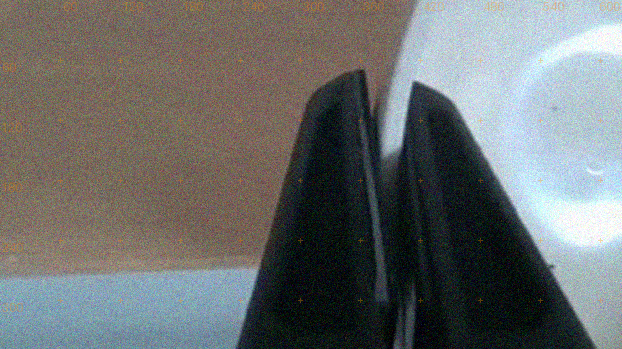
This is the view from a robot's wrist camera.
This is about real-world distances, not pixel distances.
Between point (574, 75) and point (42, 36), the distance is 148 millimetres.
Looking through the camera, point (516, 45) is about 155 millimetres away.
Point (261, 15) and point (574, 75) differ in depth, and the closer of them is point (574, 75).
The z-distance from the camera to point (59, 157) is 209 millimetres.
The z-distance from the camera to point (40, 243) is 200 millimetres.
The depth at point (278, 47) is 240 millimetres.
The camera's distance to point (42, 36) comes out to 220 millimetres.
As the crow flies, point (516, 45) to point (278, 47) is 101 millimetres.
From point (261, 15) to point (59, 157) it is 78 millimetres.
